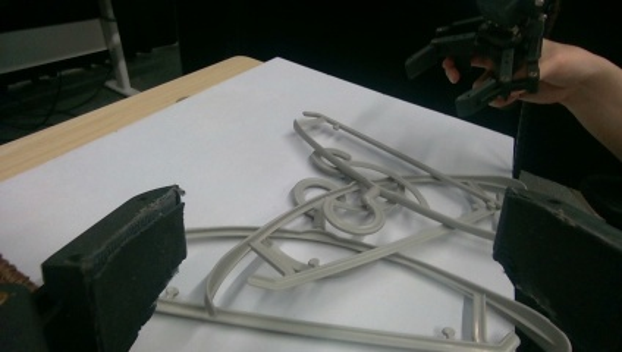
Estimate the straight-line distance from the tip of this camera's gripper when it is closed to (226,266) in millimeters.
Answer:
202

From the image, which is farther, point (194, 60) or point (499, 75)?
point (194, 60)

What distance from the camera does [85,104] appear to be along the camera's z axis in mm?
1686

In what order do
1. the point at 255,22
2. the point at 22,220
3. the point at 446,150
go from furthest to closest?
the point at 255,22, the point at 446,150, the point at 22,220

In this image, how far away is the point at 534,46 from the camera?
0.306 m

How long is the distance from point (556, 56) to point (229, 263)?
38.9 cm

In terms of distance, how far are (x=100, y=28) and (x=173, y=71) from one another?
0.494 meters

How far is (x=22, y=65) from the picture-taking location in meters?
1.430

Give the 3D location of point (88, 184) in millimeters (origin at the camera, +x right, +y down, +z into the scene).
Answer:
(-242, 8, 343)

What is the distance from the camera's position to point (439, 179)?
44.2 centimetres

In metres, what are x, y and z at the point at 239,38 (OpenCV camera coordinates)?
(-0.311, -0.599, 1.383)

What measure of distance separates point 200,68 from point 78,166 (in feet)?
4.549

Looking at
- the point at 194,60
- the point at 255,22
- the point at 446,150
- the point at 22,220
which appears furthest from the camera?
the point at 194,60

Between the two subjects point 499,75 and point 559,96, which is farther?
point 559,96

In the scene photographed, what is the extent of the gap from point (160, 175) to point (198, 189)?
0.169 ft

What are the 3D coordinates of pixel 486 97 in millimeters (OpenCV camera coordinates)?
(169, -76, 306)

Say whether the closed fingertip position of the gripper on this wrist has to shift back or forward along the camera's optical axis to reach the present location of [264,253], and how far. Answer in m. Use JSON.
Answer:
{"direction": "forward", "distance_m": 0.174}

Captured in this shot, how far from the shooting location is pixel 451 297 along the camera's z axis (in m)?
0.302

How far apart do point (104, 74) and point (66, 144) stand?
1.911 meters

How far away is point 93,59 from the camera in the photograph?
1.989m

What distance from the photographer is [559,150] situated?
1.290 m

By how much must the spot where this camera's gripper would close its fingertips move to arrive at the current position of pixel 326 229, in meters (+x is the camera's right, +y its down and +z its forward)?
(0.007, 0.050, 0.232)

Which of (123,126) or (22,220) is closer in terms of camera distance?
(22,220)

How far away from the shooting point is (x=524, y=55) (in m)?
0.316

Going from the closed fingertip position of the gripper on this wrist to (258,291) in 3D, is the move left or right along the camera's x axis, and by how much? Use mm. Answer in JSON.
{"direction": "left", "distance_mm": 55}

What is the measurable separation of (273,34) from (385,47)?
473 millimetres

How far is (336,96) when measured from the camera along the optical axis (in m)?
0.600
